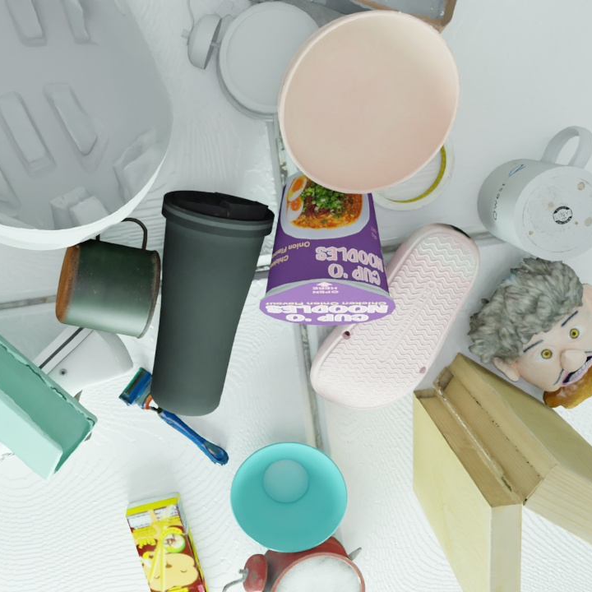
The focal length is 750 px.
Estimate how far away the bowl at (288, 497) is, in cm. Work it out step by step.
Edge pixels: (229, 497), (347, 497)
Real span across the view ≈ 12.6 cm
Span in pixels = 347 − 229 = 118 px
Depth = focal length × real span ÷ span in pixels = 750 × 12.6 ÷ 118 = 80.1 cm
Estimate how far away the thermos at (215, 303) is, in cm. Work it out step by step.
Edge pixels: (219, 192), (205, 415)
Real span across the view ≈ 21.8 cm
Span in pixels = √((219 − 205)² + (415 − 192)²) = 223 px
Depth = focal length × real span ÷ span in pixels = 750 × 21.8 ÷ 223 = 73.3 cm
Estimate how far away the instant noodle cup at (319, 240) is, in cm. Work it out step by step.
Edge pixels: (303, 174), (303, 324)
Real span across the view ≈ 13.7 cm
Span in pixels = 324 − 174 = 150 px
Depth = focal length × real span ÷ span in pixels = 750 × 13.7 ÷ 150 = 68.5 cm
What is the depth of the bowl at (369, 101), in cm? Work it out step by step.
Edge pixels: (367, 11), (367, 193)
Real span across the view ≈ 15.5 cm
Span in pixels = 193 − 11 = 182 px
Depth = focal length × real span ÷ span in pixels = 750 × 15.5 ÷ 182 = 63.9 cm
